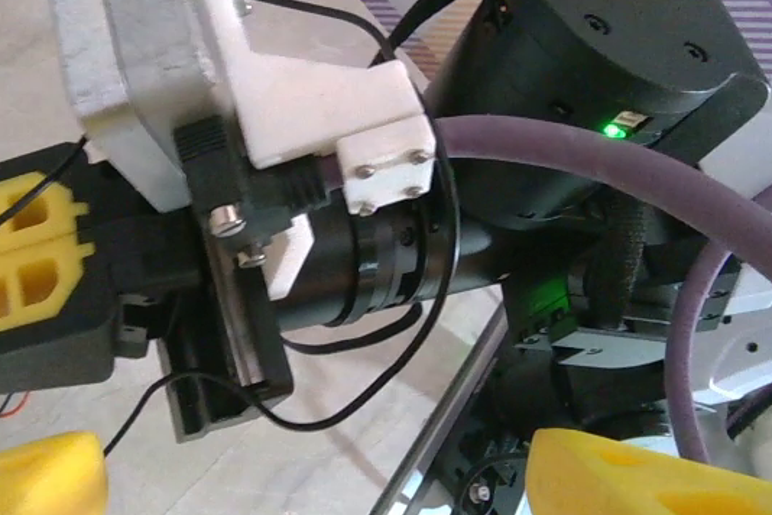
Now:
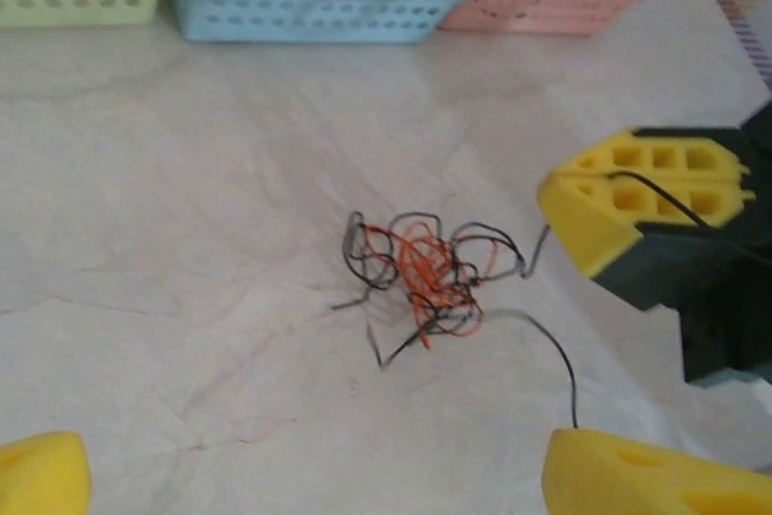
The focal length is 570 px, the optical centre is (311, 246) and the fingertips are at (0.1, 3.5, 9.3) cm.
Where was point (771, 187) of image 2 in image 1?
[117, 222]
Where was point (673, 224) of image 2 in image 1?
[1, 333]
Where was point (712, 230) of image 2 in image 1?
[50, 323]
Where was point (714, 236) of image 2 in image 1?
[58, 332]
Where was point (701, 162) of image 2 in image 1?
[30, 215]
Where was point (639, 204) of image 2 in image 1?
out of view
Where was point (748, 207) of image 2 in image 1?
[88, 269]
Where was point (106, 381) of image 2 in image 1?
out of view
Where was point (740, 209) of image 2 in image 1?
[79, 276]
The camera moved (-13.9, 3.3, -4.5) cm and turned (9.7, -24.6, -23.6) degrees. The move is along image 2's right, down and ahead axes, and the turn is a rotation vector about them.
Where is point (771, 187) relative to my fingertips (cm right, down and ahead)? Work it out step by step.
Match in image 1: (117, 222)
Lens distortion: small
Without the rotation = (117, 222) rotated by (-9.7, 24.6, 23.6) degrees = (368, 293)
Disparity in x = 368 - 771 = -403 px
Pixels from centre = 368 - 311 = 57 px
Depth = (focal length * move right - pixels from centre * move ahead) / disparity = (570 * (-13.9) - 57 * (-4.5)) / (-403) = (-7923 - (-256.5)) / (-403) = -7666.5 / (-403) = 19.0 cm
Right of the camera ~ 15.6 cm
Down from the camera ~ -2.0 cm
Offset = (right, down, depth) - fingertips = (15.6, -2.0, 19.0) - (0.1, 3.5, 9.3) = (15.5, -5.5, 9.7) cm
Is that point where the fingertips would close? no
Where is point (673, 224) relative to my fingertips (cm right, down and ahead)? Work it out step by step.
Match in image 1: (1, 333)
Lens distortion: small
Without the rotation = (1, 333) rotated by (-9.7, 24.6, 23.6) degrees = (237, 343)
Disparity in x = 237 - 673 = -436 px
Pixels from centre = 237 - 311 = -74 px
Depth = (focal length * move right - pixels from centre * move ahead) / disparity = (570 * (-13.9) - (-74) * (-4.5)) / (-436) = (-7923 - 333) / (-436) = -8256 / (-436) = 18.9 cm
Right of the camera ~ 12.2 cm
Down from the camera ~ -0.7 cm
Offset = (right, down, depth) - fingertips = (12.2, -0.7, 18.9) - (0.1, 3.5, 9.3) = (12.1, -4.2, 9.6) cm
Is that point where the fingertips would close? no
